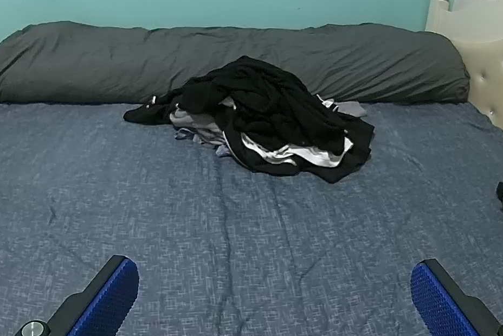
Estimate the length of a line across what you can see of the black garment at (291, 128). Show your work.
True span ≈ 52.0 cm
Edge pixels: (183, 86), (367, 158)
Apparent span = √((367 − 183)² + (158 − 86)²) = 198 px
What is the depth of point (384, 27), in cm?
119.3
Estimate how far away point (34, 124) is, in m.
0.819
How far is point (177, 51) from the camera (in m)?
1.010
